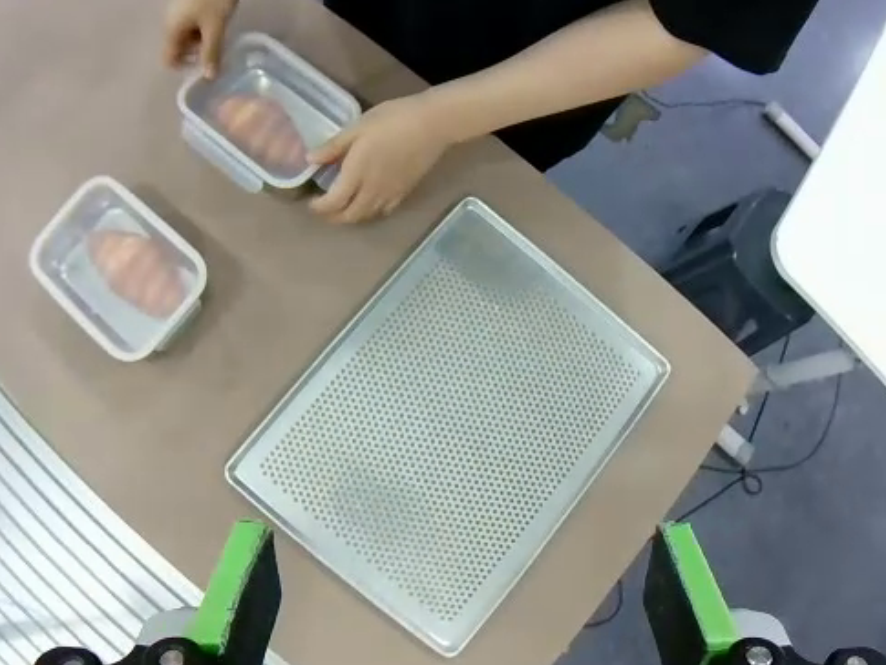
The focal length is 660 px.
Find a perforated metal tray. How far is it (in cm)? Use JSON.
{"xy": [448, 430], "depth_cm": 68.8}
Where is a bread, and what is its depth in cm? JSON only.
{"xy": [136, 265], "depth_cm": 62.3}
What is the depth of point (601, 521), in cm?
69.9
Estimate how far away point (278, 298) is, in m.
0.686
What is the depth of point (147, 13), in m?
0.713
